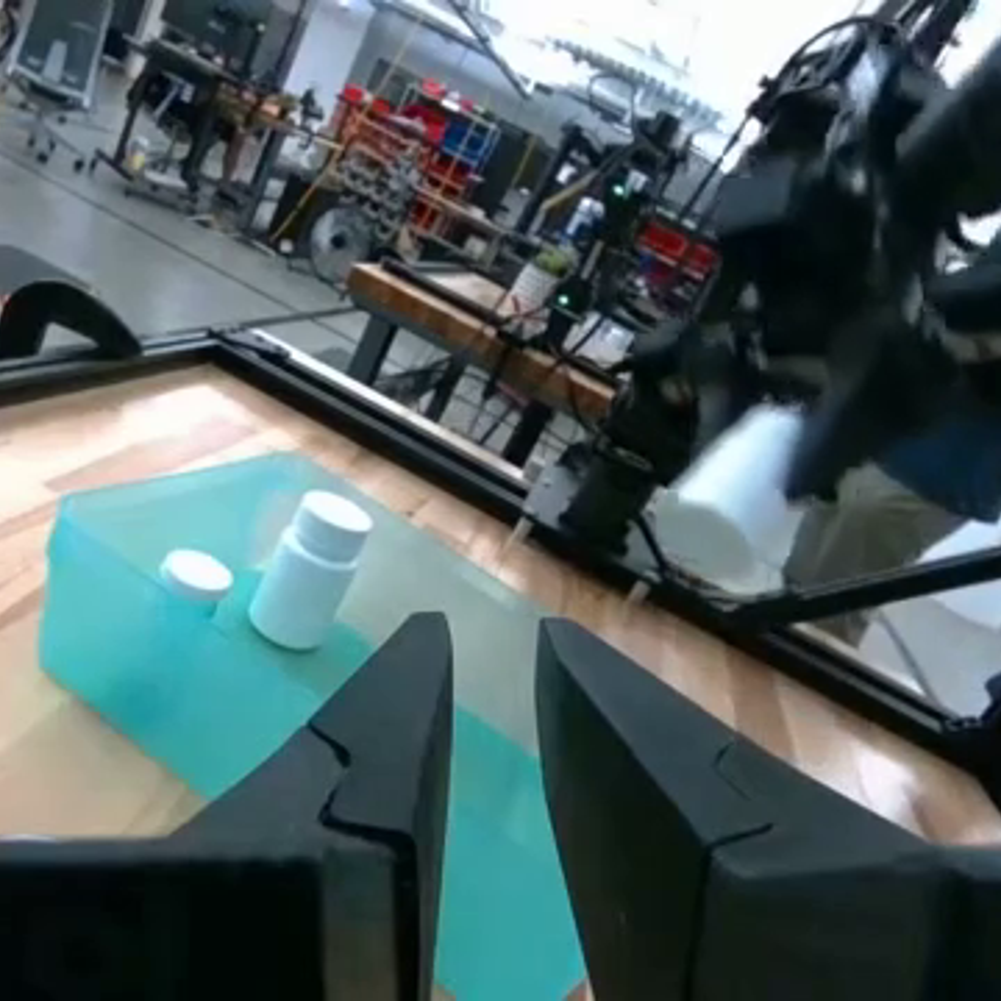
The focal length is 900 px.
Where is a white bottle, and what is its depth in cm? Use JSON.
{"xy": [310, 574], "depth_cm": 43.2}
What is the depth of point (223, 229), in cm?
469.7
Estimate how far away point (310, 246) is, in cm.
438.9
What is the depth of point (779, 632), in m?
0.77
